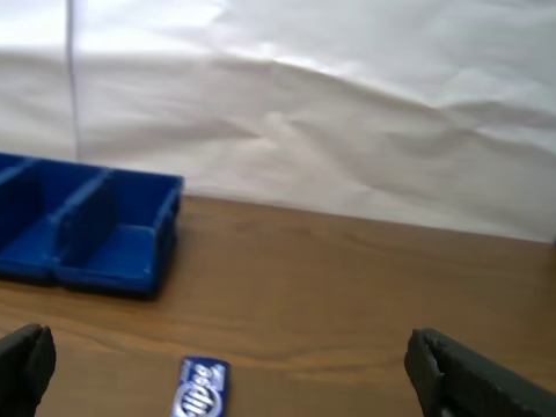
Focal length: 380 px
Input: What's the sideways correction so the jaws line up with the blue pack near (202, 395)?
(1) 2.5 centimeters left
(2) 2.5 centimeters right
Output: (1) 2.5 centimeters left
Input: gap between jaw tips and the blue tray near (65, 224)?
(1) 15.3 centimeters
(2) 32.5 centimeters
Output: (2) 32.5 centimeters
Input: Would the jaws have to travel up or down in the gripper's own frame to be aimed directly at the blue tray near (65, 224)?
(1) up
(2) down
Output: (2) down
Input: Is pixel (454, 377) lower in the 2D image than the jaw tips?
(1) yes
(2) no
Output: (1) yes
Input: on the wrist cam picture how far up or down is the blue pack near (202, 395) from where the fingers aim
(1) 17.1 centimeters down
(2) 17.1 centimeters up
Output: (1) 17.1 centimeters down
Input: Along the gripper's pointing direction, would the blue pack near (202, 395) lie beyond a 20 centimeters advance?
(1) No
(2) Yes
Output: (1) No
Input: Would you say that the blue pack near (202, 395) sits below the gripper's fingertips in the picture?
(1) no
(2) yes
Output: (2) yes
